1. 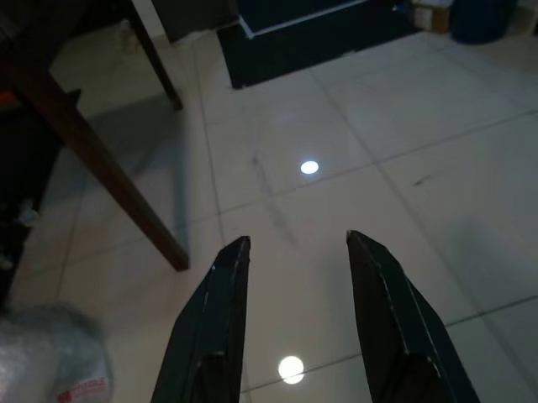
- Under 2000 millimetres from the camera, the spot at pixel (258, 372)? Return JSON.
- {"result": true}
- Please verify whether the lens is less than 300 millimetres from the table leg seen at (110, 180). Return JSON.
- {"result": false}
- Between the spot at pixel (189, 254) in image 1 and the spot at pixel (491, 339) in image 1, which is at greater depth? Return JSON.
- {"result": "spot at pixel (189, 254) in image 1"}
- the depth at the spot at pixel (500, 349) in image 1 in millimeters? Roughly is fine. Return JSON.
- {"result_mm": 753}
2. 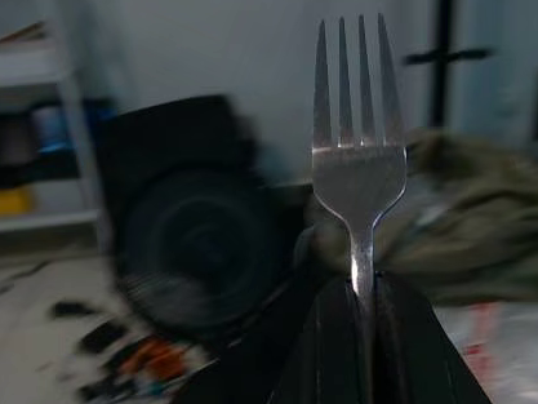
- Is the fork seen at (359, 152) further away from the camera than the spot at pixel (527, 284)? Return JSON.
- {"result": false}
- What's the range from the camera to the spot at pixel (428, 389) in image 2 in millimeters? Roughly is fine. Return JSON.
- {"result_mm": 71}
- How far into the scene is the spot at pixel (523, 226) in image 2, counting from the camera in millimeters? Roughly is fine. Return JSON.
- {"result_mm": 998}
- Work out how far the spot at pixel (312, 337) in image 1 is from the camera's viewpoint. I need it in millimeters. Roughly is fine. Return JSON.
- {"result_mm": 849}
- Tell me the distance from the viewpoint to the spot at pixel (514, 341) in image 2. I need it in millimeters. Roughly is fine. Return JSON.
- {"result_mm": 935}
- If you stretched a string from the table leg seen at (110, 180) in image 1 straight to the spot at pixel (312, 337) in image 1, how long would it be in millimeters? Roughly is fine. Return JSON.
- {"result_mm": 599}
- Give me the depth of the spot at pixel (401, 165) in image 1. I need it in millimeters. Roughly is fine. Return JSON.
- {"result_mm": 1139}
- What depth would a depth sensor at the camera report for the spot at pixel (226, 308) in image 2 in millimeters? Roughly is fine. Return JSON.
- {"result_mm": 975}
